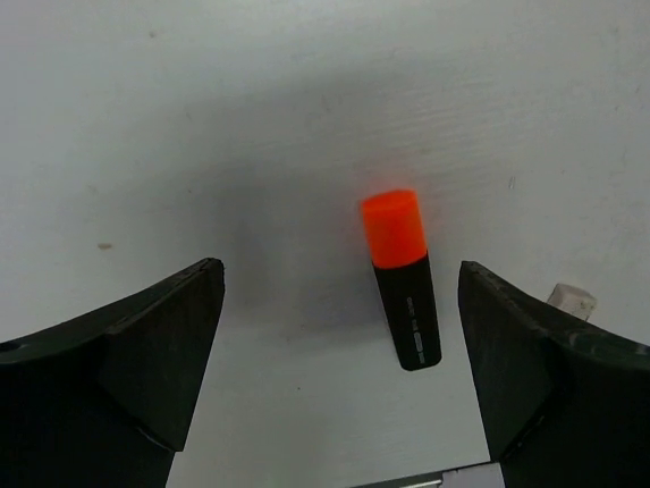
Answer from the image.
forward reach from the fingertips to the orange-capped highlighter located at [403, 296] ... 3.0 centimeters
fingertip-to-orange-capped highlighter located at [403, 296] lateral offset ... 2.9 centimeters right
